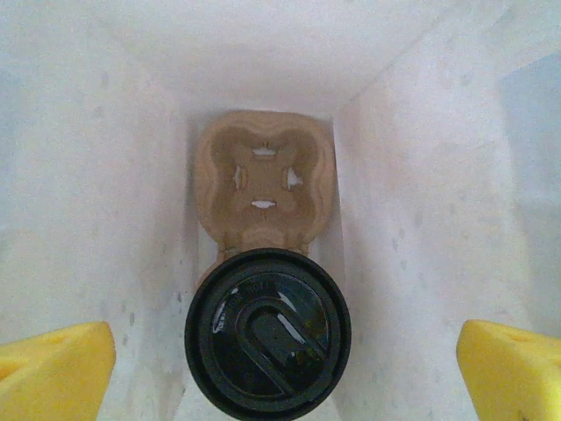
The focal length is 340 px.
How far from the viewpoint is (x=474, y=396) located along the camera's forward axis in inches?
3.41

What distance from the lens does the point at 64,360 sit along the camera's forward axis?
0.242ft

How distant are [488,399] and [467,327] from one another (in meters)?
0.017

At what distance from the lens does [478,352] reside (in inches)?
3.33

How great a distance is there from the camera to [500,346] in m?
0.076

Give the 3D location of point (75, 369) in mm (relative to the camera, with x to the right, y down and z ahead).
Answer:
(-48, 37, 78)

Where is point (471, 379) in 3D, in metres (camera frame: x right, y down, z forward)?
(0.049, 0.045, 0.088)

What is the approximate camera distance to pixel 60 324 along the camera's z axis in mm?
130

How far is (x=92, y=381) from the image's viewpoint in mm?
84

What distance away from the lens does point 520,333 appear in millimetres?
80

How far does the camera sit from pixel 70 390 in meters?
0.076

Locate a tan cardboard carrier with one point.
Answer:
(263, 180)

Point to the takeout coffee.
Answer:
(267, 329)
